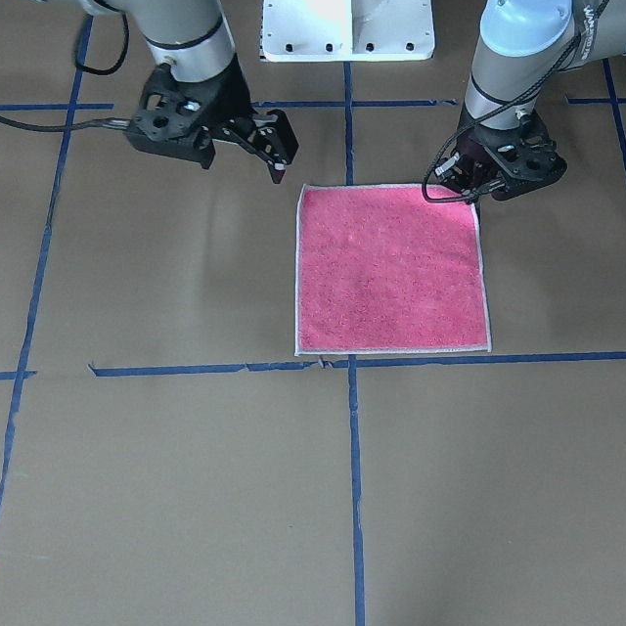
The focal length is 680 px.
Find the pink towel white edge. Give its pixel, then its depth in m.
(382, 269), 0.885 m
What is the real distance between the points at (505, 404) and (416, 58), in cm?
54.2
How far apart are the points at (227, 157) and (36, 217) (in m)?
0.261
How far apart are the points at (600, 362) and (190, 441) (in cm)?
50.8
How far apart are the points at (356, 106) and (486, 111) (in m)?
0.342
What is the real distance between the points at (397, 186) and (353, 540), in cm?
45.8
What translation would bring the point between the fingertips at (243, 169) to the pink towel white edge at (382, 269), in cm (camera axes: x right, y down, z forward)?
16.4, 11.7, 8.2
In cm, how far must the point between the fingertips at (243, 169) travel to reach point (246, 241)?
11.9
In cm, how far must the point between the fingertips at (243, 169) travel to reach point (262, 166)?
14.9
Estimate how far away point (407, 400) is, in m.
0.818
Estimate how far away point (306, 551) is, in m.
0.750
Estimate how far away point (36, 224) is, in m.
0.892
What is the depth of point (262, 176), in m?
0.941
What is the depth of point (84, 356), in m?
0.822
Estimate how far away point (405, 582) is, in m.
0.736
